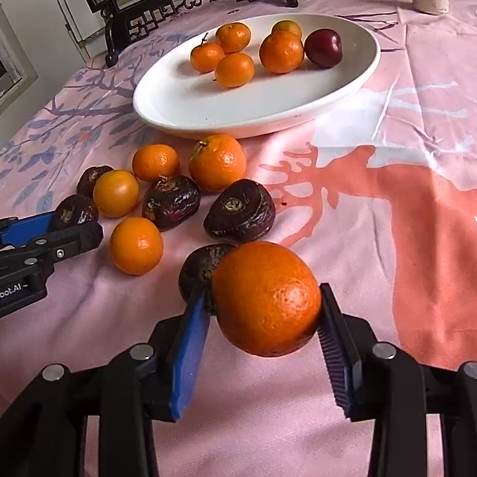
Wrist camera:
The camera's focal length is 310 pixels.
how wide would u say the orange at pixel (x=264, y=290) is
0.036 m
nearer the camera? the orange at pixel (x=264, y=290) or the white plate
the orange
